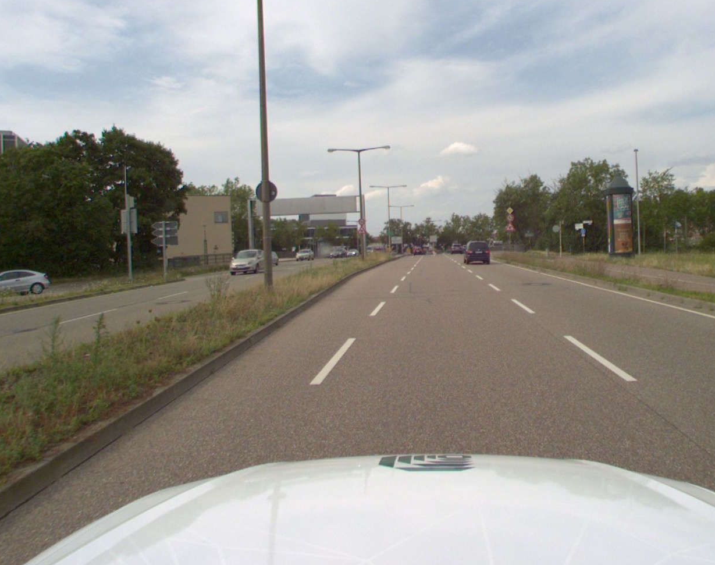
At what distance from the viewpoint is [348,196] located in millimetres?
60776

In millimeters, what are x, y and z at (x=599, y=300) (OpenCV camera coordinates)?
(6257, 458, 13964)

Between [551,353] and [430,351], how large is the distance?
66.2 inches

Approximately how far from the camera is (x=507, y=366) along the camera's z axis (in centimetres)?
688

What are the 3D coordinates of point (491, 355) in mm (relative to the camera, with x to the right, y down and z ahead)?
(1865, 975, 7664)

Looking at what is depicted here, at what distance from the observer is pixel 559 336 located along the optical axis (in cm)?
885

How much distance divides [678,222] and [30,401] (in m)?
58.2

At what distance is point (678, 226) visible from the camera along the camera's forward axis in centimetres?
5168

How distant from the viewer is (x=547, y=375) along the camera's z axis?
6409 mm

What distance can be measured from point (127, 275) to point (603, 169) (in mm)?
47271

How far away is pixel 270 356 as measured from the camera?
8159 mm

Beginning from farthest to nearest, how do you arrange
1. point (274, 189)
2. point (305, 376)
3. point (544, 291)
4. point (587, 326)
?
point (544, 291) > point (274, 189) > point (587, 326) > point (305, 376)

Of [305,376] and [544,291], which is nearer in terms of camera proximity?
[305,376]

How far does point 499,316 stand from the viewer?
1152cm

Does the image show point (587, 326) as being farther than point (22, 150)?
No

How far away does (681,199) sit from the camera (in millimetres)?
54980

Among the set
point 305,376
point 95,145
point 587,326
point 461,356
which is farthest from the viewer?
point 95,145

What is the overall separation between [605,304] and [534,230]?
211ft

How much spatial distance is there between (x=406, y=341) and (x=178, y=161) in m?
49.6

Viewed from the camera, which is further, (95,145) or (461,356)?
(95,145)

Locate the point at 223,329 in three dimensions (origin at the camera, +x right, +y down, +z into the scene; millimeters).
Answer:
(-1821, 633, 8243)

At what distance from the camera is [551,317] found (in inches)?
431

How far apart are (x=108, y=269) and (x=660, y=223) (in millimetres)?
51977
